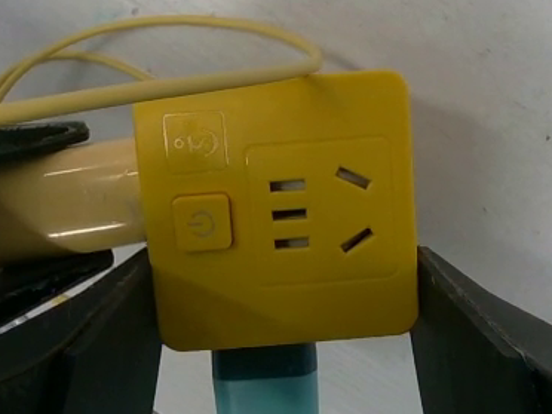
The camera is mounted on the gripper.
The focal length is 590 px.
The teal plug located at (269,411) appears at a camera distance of 149 mm.
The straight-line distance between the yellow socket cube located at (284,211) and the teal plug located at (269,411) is 58 mm.
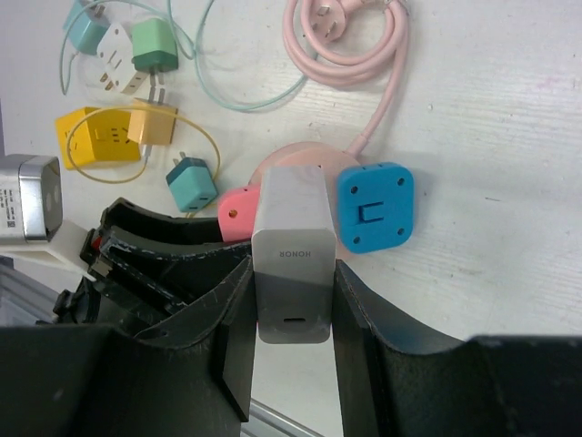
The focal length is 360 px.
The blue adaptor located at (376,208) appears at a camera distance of 263 mm.
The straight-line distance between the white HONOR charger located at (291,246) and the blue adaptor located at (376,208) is 154 mm.
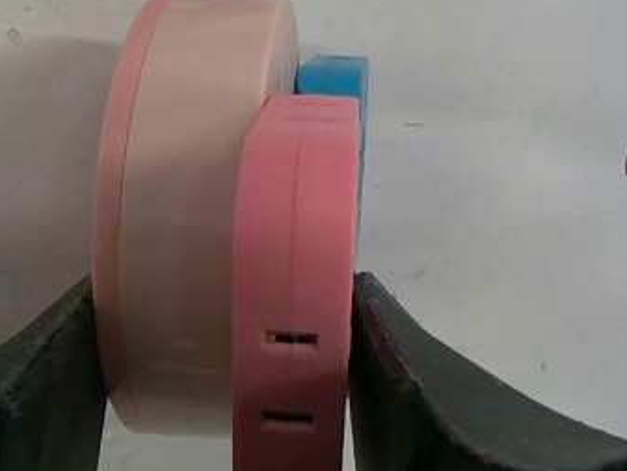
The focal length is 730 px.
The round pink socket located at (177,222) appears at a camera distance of 120 mm.
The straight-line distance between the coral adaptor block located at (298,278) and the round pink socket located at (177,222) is 25 mm.
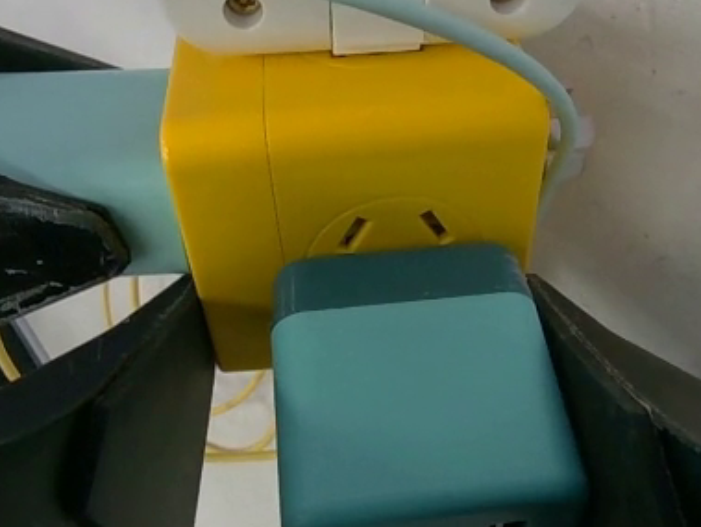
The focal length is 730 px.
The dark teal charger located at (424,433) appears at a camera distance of 99 mm.
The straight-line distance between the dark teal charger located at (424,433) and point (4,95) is 99 mm.
